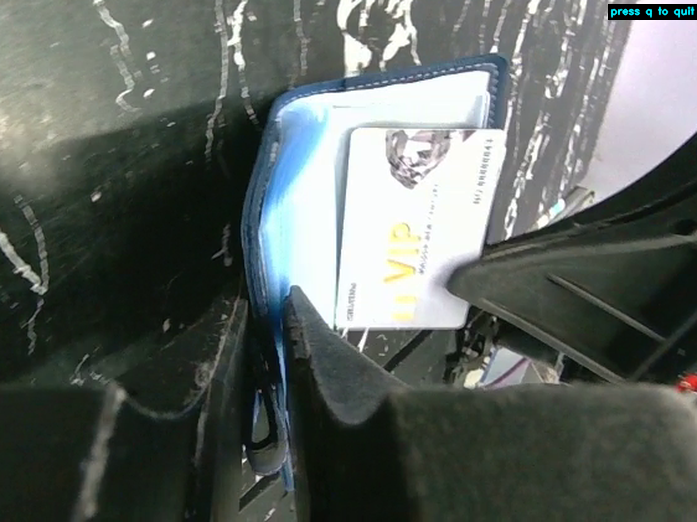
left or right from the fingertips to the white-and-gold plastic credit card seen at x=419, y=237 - right
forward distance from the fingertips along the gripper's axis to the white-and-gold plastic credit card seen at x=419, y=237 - 1.7 inches
